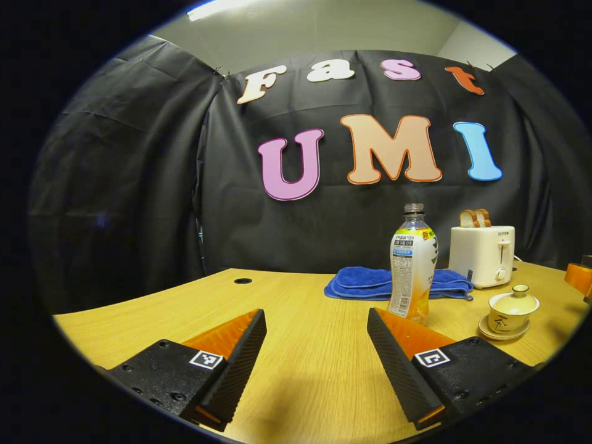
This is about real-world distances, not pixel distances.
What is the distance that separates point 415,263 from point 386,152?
67.1 centimetres

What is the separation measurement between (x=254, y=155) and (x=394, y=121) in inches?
26.94

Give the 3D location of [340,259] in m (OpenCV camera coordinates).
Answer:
(0.174, 0.170, 0.761)

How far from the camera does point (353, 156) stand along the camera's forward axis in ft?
2.48

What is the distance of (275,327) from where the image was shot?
33.1 cm

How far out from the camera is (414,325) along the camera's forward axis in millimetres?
92

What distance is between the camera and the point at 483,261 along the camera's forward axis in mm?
308

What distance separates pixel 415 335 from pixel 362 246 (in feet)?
2.24

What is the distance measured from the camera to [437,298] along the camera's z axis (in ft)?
1.11

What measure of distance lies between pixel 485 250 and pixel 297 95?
3.657 ft

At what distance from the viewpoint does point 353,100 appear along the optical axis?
0.77 metres

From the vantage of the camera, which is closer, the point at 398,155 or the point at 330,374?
the point at 330,374

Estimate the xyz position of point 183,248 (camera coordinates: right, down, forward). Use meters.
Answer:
(-0.514, 0.130, 0.787)

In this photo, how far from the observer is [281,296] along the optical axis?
51.2 centimetres

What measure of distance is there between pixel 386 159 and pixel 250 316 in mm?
798

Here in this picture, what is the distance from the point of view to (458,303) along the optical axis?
0.29m

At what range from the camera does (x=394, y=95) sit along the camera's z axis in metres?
0.71

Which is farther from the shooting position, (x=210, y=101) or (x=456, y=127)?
(x=210, y=101)

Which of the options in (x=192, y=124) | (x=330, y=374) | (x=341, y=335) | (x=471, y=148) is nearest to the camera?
(x=330, y=374)

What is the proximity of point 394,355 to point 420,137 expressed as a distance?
91.9cm

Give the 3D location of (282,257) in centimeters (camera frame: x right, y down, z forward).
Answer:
(-6.2, 17.2, 83.5)

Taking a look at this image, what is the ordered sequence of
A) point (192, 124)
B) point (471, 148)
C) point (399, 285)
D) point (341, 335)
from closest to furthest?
point (399, 285)
point (341, 335)
point (471, 148)
point (192, 124)

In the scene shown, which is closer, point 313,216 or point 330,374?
point 330,374
